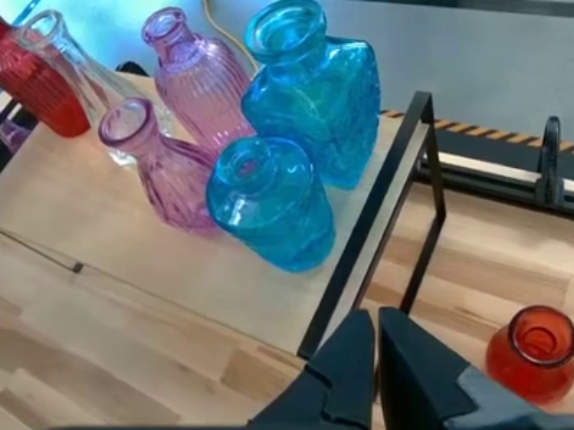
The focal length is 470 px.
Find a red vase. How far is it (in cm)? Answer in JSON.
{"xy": [531, 363], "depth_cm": 31.0}
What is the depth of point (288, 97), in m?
0.268
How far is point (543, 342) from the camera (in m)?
0.327
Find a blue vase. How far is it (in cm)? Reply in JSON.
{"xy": [311, 98], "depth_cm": 26.6}
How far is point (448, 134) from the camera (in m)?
1.518
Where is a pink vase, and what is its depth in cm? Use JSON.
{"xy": [202, 81], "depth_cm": 30.7}
